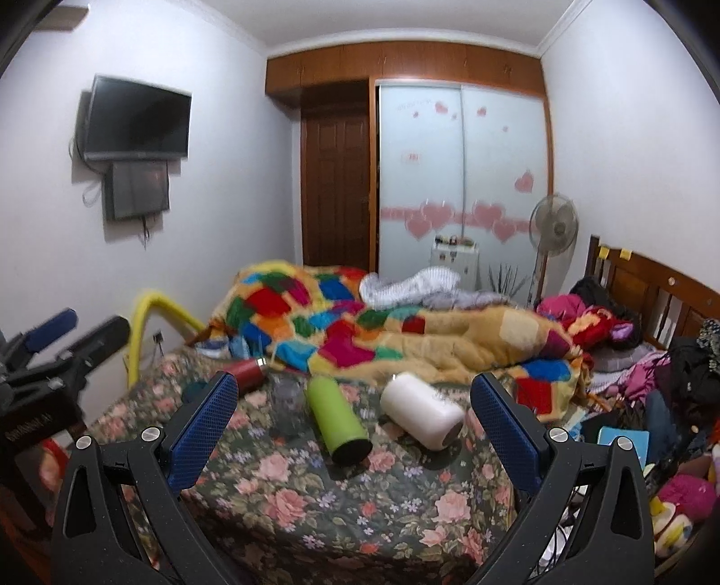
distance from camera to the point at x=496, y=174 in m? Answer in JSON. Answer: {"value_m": 1.88}
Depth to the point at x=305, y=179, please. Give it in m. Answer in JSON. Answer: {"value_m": 2.89}
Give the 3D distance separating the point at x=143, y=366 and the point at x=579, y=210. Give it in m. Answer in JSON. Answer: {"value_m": 2.93}
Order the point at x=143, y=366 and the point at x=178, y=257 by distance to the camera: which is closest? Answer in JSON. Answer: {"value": "point at x=143, y=366"}
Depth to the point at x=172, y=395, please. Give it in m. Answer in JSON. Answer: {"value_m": 0.55}
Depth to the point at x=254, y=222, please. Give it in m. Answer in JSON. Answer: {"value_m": 2.30}
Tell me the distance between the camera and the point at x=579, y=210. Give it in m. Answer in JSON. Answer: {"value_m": 1.38}
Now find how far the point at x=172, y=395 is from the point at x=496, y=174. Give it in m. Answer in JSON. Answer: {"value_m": 2.43}
